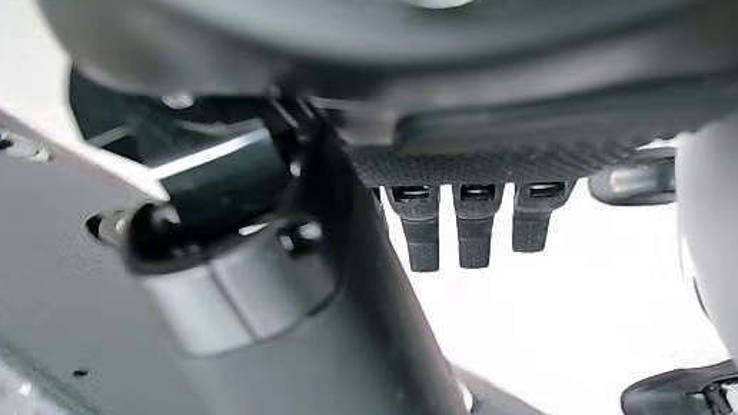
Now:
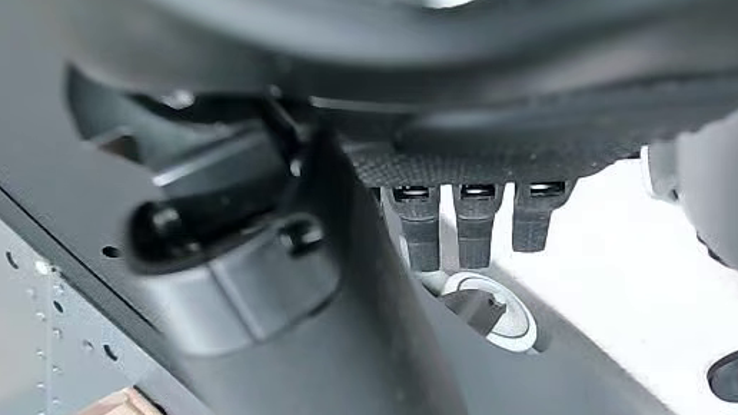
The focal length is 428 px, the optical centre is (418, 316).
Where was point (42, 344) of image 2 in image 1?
out of view
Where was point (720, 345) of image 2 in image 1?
[625, 379]
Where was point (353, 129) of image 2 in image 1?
on the gripper
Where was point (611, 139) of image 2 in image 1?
on the gripper
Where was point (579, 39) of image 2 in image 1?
on the gripper
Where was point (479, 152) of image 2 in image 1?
on the gripper
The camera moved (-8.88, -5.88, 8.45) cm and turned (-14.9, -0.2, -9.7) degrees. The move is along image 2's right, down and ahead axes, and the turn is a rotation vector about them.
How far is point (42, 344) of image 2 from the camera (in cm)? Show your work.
Match in image 1: out of view, so can't triangulate
Depth ≈ 32.7 cm
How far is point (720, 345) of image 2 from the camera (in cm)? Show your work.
Match in image 1: (625, 379)
Lens distortion: small
Corrected for the turn = (625, 379) rotated by (14.9, 0.2, 9.7) degrees = (620, 301)
Disparity in x = 620 − 720 = -100 px
Pixels from centre = 620 − 418 = 202 px
Depth = (focal length × move right − pixels from centre × move ahead) / disparity = (428 × (-8.88) − 202 × 8.45) / (-100) = (-3800.64 − 1706.9) / (-100) = -5507.54 / (-100) = 55.1 cm
